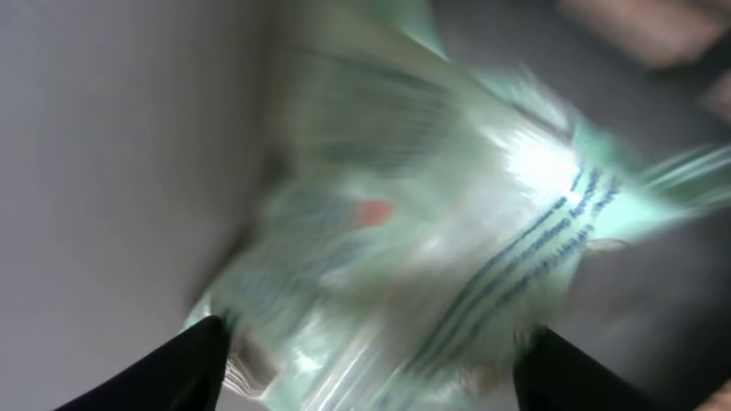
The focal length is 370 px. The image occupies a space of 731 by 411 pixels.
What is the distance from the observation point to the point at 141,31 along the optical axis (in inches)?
4.46

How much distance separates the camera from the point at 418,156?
118mm

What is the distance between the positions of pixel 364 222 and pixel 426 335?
0.05m

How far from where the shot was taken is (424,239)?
12.5 centimetres

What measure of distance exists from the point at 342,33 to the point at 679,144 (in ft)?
0.36

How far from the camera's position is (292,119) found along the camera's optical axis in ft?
0.39

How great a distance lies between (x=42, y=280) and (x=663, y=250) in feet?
0.76

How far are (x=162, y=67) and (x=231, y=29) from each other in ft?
0.08

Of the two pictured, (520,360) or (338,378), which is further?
(338,378)

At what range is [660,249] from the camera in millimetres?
126

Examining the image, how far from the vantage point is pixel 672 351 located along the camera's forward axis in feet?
0.45

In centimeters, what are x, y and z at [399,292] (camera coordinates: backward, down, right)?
(-12.9, 3.0, 1.1)

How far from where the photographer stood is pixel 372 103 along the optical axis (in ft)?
0.38

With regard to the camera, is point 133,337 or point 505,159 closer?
point 505,159

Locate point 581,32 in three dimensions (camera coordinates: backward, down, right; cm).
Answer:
(-10.9, -5.2, 6.3)

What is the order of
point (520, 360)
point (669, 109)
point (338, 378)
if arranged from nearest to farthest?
point (520, 360) → point (669, 109) → point (338, 378)

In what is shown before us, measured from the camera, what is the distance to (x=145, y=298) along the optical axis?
141 mm
